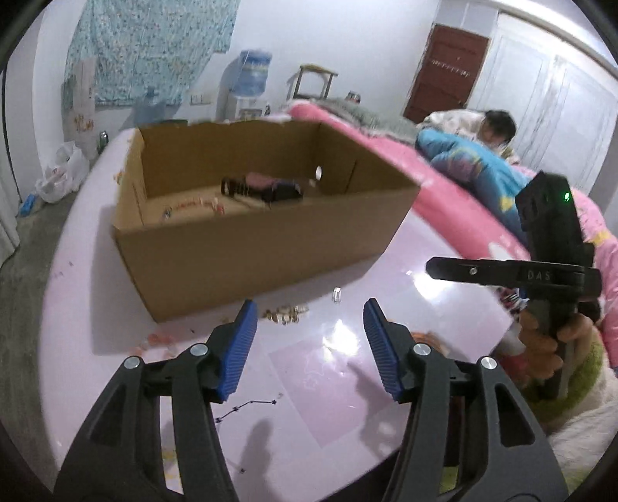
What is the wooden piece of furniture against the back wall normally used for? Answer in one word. Sitting
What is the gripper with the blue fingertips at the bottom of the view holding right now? Nothing, its fingers are open
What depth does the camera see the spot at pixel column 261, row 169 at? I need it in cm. The depth is 37.6 cm.
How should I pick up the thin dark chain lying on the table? Pinch it gently at one end and lift slowly so it doesn't tangle or snap.
